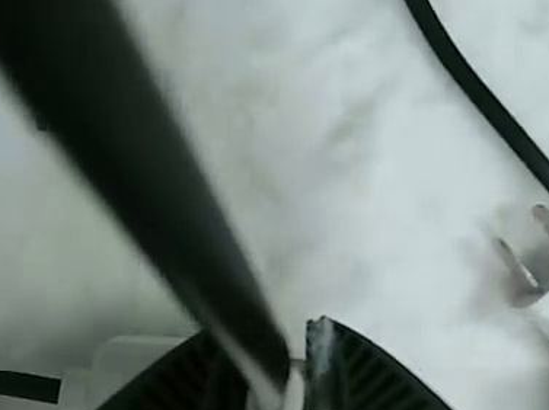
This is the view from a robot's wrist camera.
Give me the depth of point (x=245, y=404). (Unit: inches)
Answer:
4.7 in
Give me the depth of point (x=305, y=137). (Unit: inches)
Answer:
5.8 in
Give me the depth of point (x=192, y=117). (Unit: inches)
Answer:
5.9 in
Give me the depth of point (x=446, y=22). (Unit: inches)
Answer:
5.8 in
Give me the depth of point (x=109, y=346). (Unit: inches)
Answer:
5.7 in
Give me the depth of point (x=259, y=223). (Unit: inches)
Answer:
5.8 in
